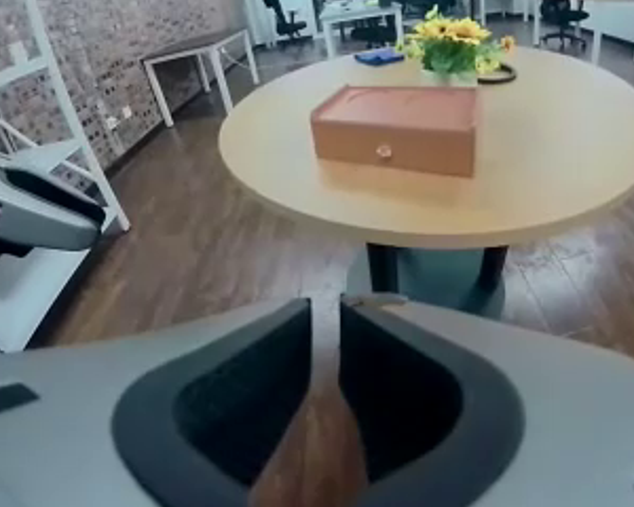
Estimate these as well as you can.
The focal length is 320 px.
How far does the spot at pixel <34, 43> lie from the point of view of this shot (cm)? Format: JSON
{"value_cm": 127}
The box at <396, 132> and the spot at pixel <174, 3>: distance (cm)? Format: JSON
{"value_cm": 355}
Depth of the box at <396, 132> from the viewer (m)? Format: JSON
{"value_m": 0.39}
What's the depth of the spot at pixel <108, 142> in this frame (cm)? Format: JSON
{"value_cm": 205}
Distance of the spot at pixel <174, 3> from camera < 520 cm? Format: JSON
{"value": true}
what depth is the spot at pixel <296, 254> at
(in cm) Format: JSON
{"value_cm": 135}
